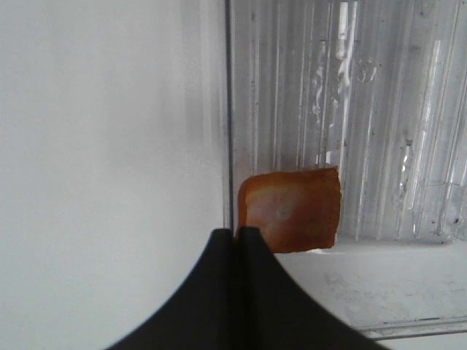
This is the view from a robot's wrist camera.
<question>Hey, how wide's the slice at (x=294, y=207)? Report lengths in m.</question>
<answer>Best guess: 0.050m.</answer>
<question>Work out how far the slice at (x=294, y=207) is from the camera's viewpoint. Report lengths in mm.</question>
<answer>The camera is 179mm from the slice at (x=294, y=207).</answer>
